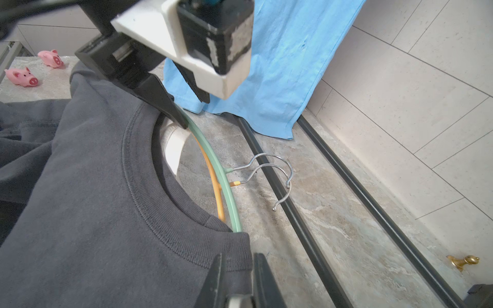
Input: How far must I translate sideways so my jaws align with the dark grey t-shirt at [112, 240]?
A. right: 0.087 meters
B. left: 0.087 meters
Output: B
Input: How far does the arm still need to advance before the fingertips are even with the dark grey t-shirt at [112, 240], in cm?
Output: 2.0 centimeters
